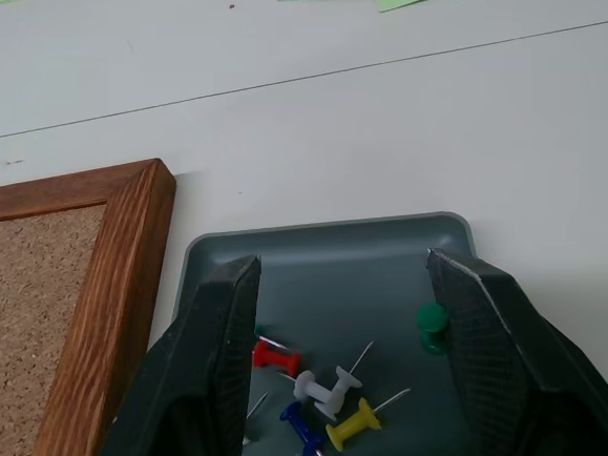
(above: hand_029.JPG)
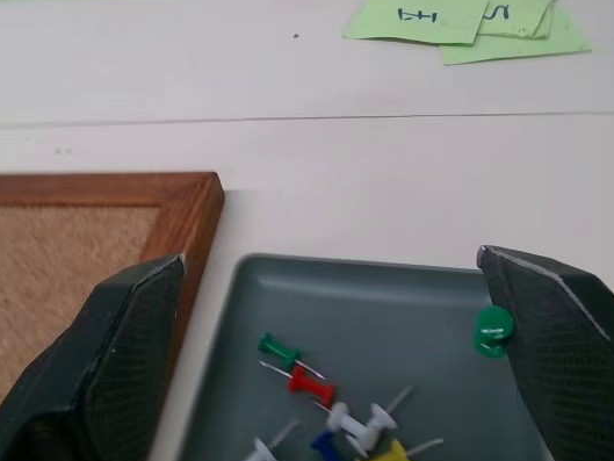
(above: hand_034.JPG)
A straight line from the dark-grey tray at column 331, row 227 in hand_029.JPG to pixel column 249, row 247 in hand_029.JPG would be 1.1 inches long.
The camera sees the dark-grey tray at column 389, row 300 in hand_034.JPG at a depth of 6.2 inches.
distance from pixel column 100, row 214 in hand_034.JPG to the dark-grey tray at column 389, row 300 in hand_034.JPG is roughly 4.6 inches
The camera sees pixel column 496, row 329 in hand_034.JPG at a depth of 3.6 inches.
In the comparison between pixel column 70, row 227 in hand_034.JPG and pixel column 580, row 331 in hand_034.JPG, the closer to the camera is pixel column 580, row 331 in hand_034.JPG.
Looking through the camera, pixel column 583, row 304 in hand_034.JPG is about 2.8 inches away.
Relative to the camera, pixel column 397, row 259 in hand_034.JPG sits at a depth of 6.8 inches.
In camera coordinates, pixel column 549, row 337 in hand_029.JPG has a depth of 2.6 inches.
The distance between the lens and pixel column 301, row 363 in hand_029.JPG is 4.9 inches.
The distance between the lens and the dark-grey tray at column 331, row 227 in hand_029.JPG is 5.5 inches.
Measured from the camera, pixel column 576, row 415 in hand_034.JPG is 2.8 inches away.
